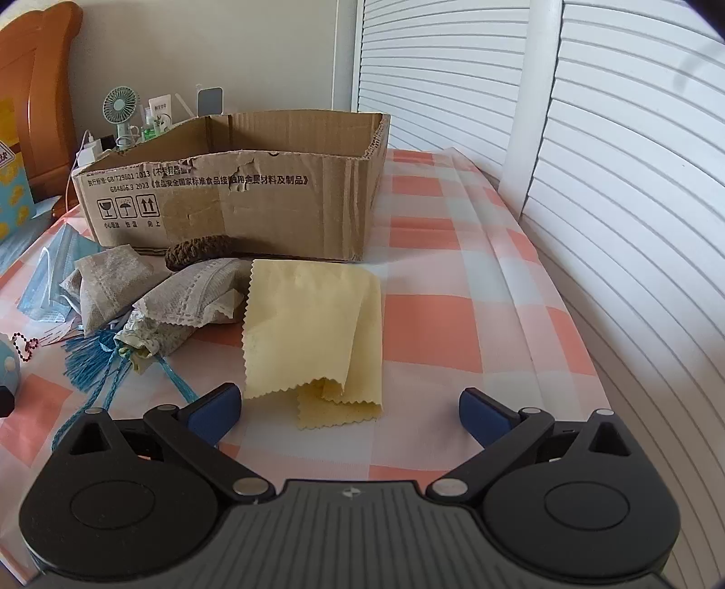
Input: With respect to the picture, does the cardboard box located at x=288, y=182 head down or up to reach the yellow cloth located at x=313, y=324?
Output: down
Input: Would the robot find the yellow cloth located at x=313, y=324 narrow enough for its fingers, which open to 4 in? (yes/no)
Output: Yes
